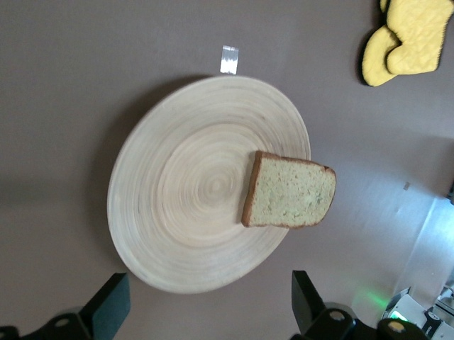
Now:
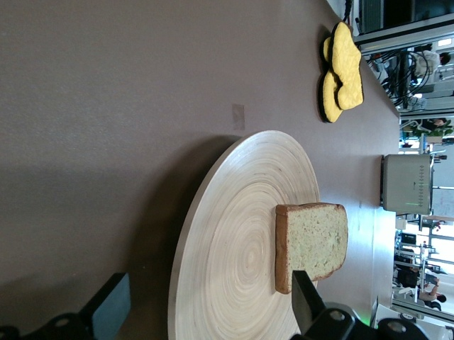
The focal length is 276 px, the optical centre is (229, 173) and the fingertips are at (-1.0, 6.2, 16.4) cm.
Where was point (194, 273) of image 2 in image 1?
[142, 174]
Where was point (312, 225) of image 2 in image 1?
[288, 177]
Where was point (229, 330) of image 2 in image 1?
[179, 232]
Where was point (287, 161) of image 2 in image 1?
[272, 112]
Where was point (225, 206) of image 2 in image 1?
[189, 134]
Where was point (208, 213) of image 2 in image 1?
[162, 133]
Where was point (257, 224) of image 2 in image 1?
[229, 160]
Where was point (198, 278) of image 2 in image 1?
[149, 179]
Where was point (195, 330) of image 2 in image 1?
[138, 216]
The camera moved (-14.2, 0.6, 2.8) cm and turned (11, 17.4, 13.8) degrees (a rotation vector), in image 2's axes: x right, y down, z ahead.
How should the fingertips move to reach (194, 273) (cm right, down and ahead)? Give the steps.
Match in image 1: (142, 174)
Lens distortion: small
Corrected for the turn = (142, 174) rotated by (-11, -17.4, -13.8) degrees = (43, 269)
Shift in x = 43 − 194 = -151 px
Pixels from centre = 43 − 229 = -186 px
Depth = (focal length × move right − pixels from centre × move ahead) / shift = (276 × (-14.2) − (-186) × 2.8) / (-151) = (-3919.2 − (-520.8)) / (-151) = -3398.4 / (-151) = 22.5 cm
Right of the camera ≈ -2.9 cm
Down from the camera ≈ 8.3 cm
Offset = (right, down, depth) − fingertips = (-2.9, 8.3, 22.5) − (-1.0, 6.2, 16.4) = (-1.9, 2.1, 6.1) cm
Between the fingers? no
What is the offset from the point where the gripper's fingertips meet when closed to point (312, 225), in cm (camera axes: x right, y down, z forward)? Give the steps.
Match in image 1: (288, 177)
Lens distortion: small
Corrected for the turn = (288, 177) rotated by (-11, -17.4, -13.8) degrees = (210, 226)
Shift in x = 210 − 312 = -102 px
Pixels from centre = 210 − 229 = -19 px
Depth = (focal length × move right − pixels from centre × move ahead) / shift = (276 × (-14.2) − (-19) × 2.8) / (-102) = (-3919.2 − (-53.2)) / (-102) = -3866 / (-102) = 37.9 cm
Right of the camera ≈ 11.5 cm
Down from the camera ≈ 7.3 cm
Offset = (right, down, depth) − fingertips = (11.5, 7.3, 37.9) − (-1.0, 6.2, 16.4) = (12.5, 1.1, 21.5) cm
Between the fingers? no
